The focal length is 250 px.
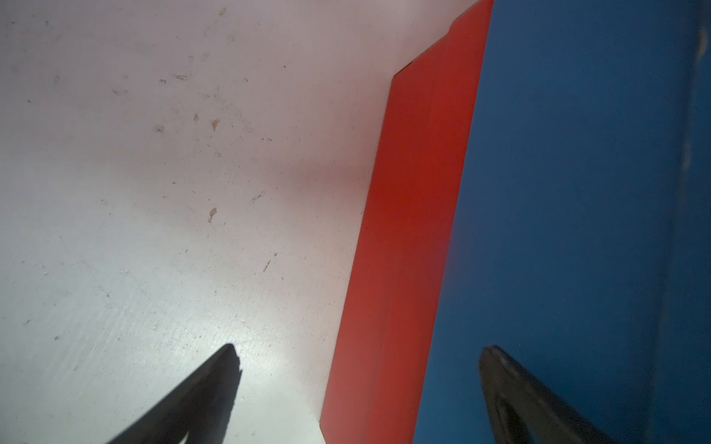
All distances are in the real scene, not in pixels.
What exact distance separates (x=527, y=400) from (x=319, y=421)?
0.225 metres

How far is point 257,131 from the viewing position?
0.200 m

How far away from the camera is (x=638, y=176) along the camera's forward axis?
0.257 feet

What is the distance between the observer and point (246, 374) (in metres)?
0.203

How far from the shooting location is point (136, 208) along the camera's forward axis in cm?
16.7

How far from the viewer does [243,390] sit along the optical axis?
0.663 ft

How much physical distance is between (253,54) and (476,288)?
0.220 metres

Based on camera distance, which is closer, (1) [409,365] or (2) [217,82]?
(1) [409,365]

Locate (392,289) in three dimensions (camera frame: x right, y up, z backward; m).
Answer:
(0.026, -0.048, -0.181)

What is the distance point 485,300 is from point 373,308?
101 mm

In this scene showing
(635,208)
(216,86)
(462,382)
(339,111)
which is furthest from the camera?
(339,111)

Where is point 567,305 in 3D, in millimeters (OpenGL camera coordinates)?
(74, -28, -86)

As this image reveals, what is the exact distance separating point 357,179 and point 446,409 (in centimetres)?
17.8

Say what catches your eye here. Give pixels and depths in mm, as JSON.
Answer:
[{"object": "blue shoebox", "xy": [576, 192], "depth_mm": 92}]

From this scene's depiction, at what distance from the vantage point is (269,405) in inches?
8.36

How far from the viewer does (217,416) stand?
8.2 cm

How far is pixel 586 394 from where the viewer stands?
0.252 ft

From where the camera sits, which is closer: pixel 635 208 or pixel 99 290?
pixel 635 208
